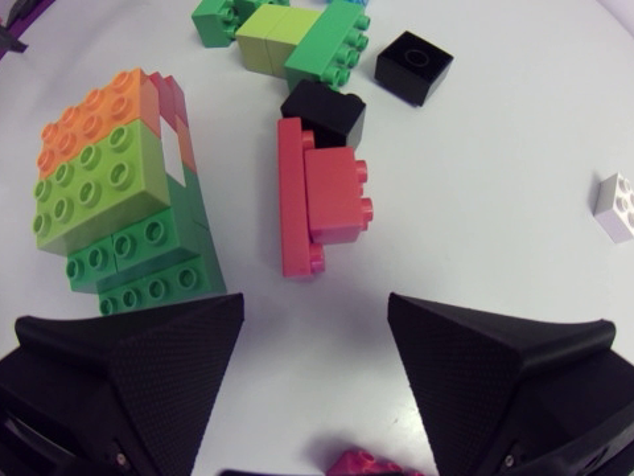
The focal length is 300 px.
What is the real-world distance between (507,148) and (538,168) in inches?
0.90

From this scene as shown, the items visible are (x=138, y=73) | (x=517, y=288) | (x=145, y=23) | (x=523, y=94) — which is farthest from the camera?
(x=145, y=23)

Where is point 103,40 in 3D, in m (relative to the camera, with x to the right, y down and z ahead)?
(-0.205, -0.184, 0.184)

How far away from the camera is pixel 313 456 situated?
0.114 meters

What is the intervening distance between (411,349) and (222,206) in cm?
10.5

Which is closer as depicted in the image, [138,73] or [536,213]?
[138,73]

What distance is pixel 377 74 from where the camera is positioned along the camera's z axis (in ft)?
0.464

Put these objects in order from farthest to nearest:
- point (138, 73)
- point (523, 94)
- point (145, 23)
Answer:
point (145, 23), point (523, 94), point (138, 73)

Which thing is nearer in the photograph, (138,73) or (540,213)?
(138,73)

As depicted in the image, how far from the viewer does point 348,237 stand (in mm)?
119

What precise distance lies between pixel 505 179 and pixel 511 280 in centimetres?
5.4

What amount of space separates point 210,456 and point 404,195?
6.43 inches

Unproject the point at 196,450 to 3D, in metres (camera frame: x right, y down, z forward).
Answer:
(-0.038, 0.068, 0.073)

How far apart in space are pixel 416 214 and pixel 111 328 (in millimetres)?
126

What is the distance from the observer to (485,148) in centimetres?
13.9

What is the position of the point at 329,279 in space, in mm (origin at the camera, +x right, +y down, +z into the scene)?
(5, 18, 131)

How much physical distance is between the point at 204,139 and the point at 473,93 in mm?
158

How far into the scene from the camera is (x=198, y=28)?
14.6 cm

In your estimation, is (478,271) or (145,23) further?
(145,23)

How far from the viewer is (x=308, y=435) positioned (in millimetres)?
117

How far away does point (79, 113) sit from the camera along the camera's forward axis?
9.4cm

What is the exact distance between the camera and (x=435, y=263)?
129 millimetres

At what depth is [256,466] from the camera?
114 mm
